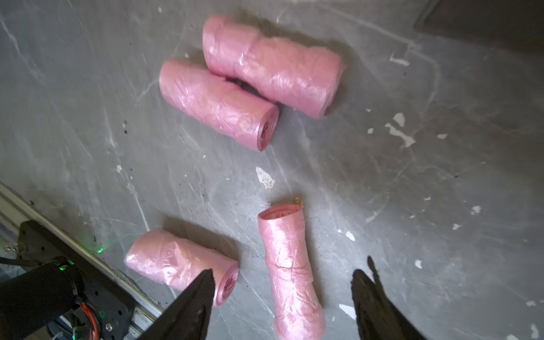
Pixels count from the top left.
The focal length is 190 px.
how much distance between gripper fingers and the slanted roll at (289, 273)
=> Approx. 5.9 centimeters
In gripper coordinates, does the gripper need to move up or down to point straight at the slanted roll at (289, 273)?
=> Down
